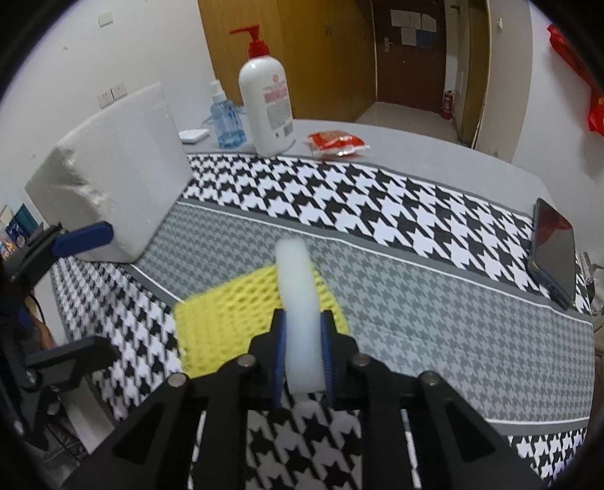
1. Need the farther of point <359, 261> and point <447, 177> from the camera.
point <447, 177>
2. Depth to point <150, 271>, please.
20.1 cm
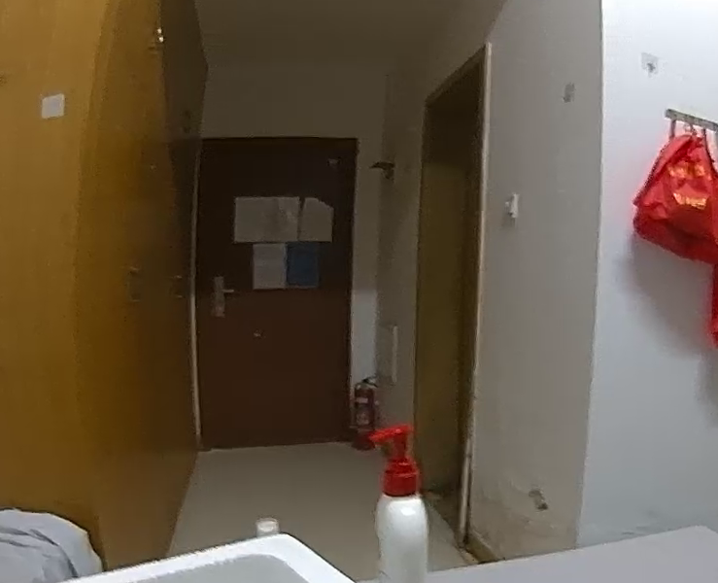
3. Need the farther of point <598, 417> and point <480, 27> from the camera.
point <480, 27>
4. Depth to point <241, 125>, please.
393.0 cm
